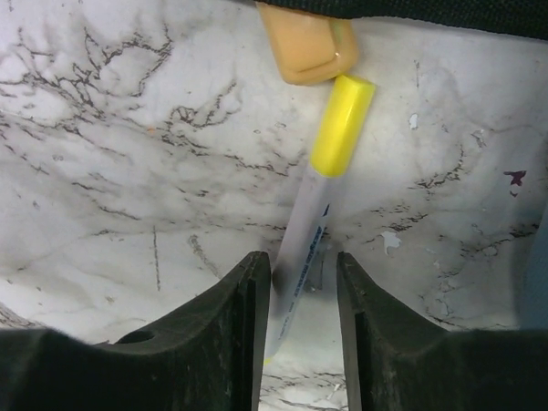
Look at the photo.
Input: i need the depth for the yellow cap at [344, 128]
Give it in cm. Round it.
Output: 12 cm
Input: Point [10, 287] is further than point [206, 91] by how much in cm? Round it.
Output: 6 cm
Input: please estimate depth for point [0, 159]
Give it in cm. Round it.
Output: 17 cm
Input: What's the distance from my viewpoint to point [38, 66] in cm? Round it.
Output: 15 cm
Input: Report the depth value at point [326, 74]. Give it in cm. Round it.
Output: 11 cm
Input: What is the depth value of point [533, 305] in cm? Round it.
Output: 11 cm
